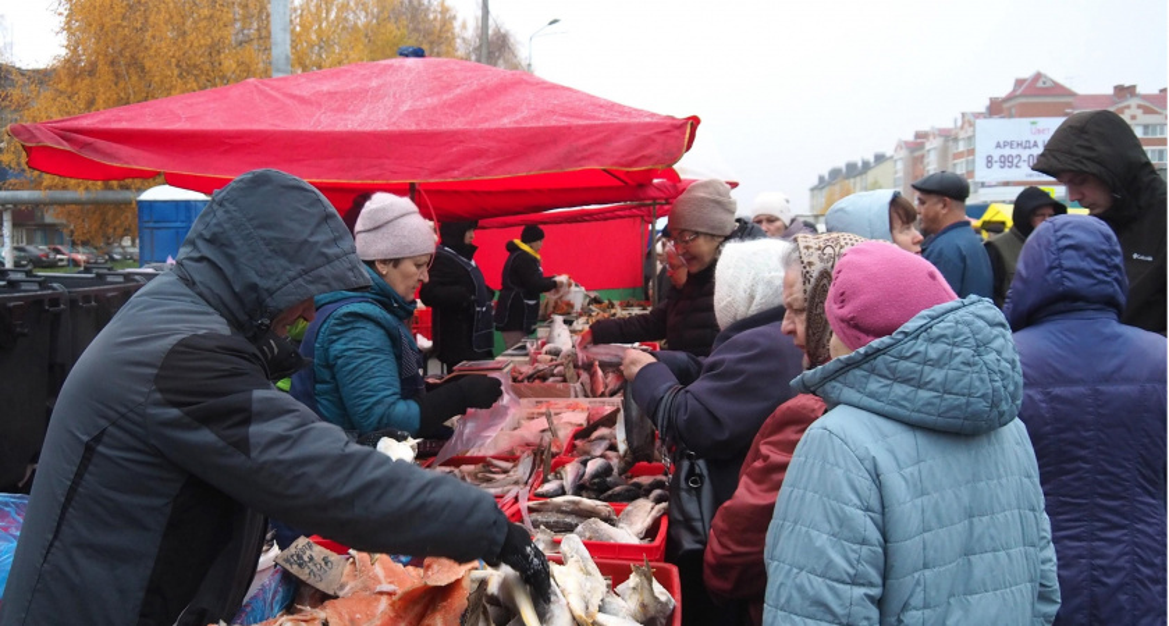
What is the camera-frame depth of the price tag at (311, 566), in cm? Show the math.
Edges: (277, 555), (342, 588)
Physical size parallel to the image plane ≈ 20.6 cm
Size in the image = √((342 − 277)² + (588 − 555)²) = 73 px
Focal length ≈ 810 px
Distance = focal length × physical size ÷ size in the image = 810 × 20.6 ÷ 73 = 228.6 cm
